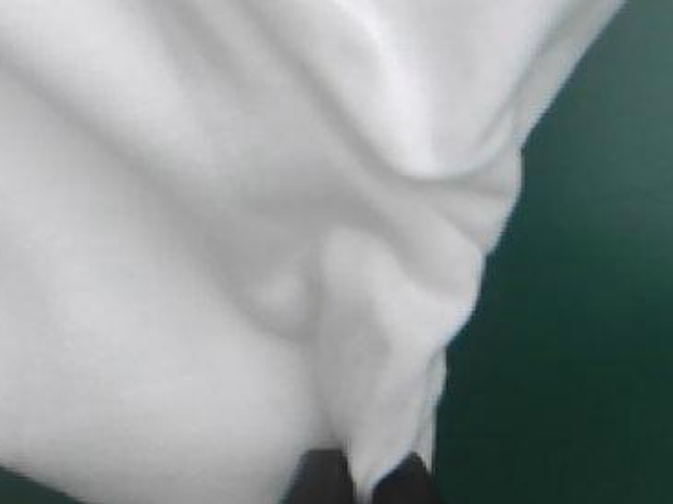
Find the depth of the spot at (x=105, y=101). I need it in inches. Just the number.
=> 5.0
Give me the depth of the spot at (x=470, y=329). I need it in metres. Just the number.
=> 0.141
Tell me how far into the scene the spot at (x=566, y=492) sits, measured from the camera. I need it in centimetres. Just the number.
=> 14.5
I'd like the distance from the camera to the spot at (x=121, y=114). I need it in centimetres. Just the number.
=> 12.7
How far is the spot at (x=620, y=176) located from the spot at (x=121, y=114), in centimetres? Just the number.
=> 7.3
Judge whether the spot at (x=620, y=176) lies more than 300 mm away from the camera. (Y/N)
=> N.
